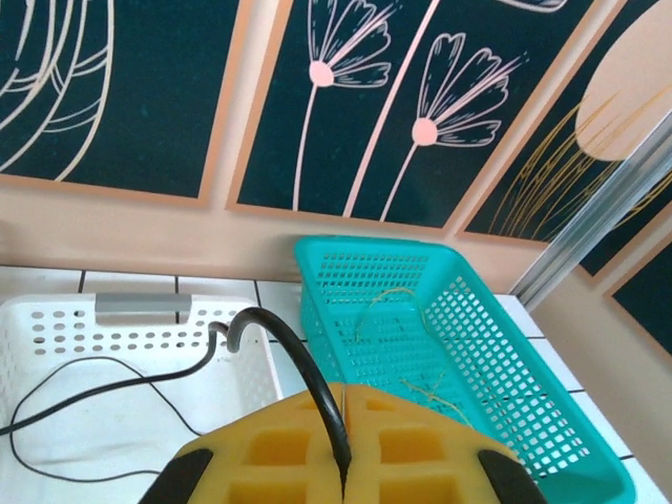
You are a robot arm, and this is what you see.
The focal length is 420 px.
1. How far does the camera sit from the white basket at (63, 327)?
35.6 cm
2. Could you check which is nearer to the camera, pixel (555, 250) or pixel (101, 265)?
Pixel (101, 265)
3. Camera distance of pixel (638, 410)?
62.3 cm
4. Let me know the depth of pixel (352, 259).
52.8 cm
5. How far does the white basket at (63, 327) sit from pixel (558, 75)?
58.4 cm
